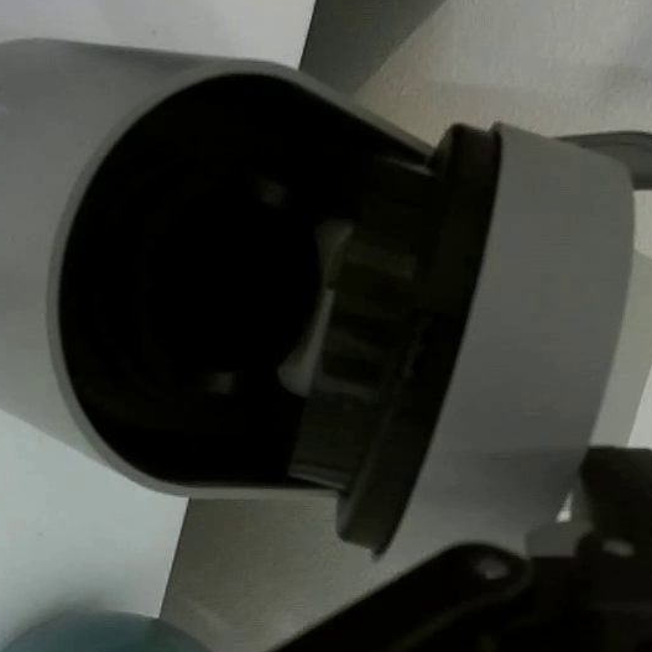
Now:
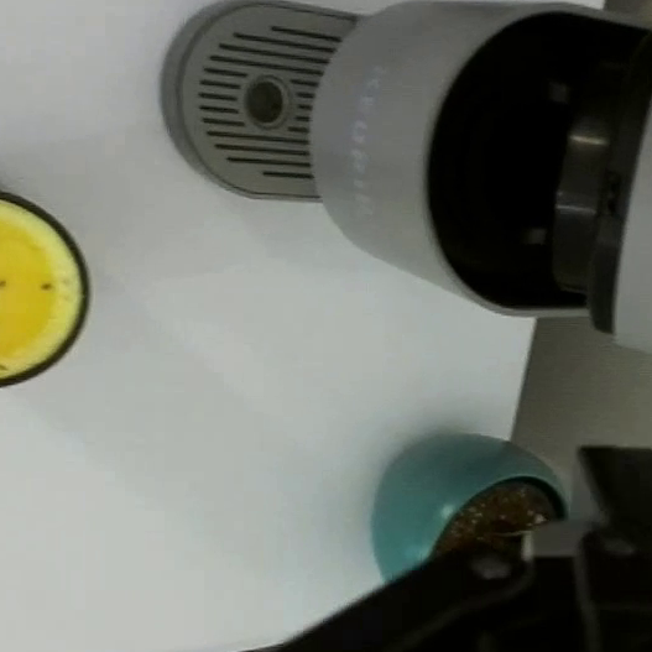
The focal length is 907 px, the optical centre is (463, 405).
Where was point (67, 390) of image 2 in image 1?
out of view
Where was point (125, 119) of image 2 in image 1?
out of view
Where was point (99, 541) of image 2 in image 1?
out of view
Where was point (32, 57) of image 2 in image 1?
out of view
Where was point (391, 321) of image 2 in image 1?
[8, 465]
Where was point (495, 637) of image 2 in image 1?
on the gripper
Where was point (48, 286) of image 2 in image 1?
out of view
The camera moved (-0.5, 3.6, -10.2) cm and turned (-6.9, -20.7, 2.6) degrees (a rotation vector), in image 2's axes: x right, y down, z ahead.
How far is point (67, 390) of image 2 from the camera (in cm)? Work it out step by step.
Match in image 1: out of view, so can't triangulate
Estimated depth ≈ 53.8 cm
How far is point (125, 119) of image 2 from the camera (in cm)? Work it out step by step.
Match in image 1: out of view, so can't triangulate
Estimated depth ≈ 50.2 cm
